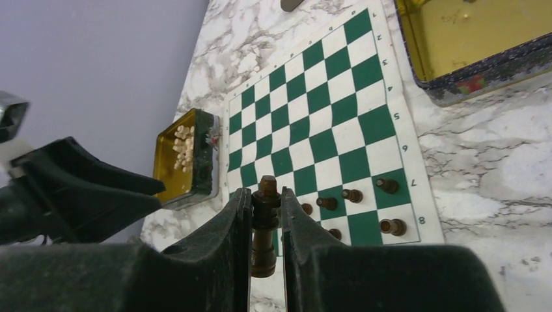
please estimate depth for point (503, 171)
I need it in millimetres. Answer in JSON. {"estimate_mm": 232}
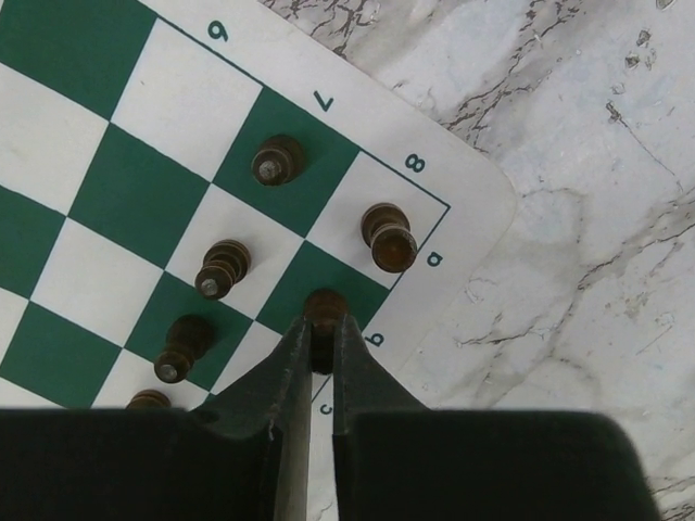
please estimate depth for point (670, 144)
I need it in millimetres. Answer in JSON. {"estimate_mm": 161}
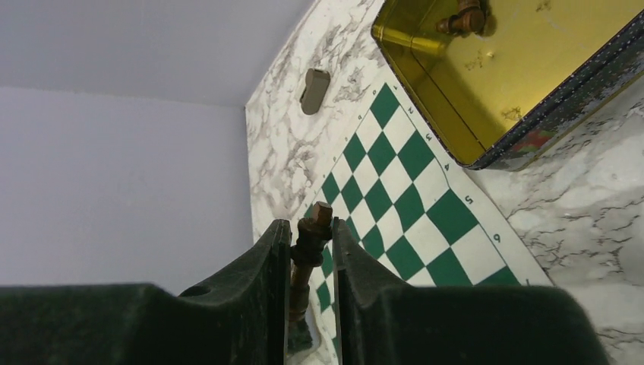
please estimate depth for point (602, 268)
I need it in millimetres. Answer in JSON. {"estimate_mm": 195}
